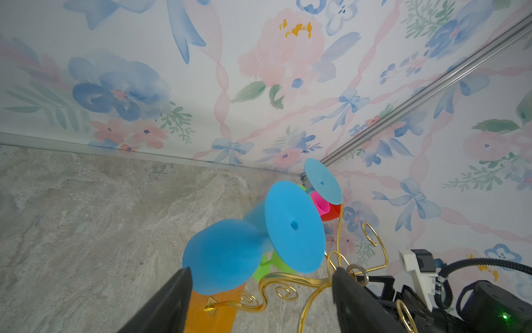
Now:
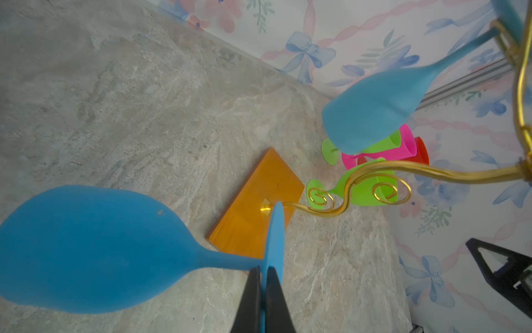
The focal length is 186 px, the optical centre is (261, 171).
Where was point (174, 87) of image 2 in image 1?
[106, 216]
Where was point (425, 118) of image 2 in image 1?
[337, 170]
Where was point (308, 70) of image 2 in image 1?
[236, 156]
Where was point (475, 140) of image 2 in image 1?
[371, 183]
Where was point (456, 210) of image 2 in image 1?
[376, 240]
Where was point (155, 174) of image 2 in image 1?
[87, 315]
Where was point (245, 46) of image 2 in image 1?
[176, 153]
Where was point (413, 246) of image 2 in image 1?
hidden
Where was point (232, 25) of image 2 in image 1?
[160, 144]
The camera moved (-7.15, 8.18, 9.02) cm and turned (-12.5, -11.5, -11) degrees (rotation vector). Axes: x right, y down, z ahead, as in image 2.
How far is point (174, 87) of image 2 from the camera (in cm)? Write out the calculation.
Match in image 1: (106, 216)
Lens distortion: small, but non-square pixels can throw off triangulation
Depth: about 32.6 cm
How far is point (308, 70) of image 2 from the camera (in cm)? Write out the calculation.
Match in image 1: (236, 156)
Lens distortion: small, but non-square pixels can throw off triangulation
Depth: about 53.5 cm
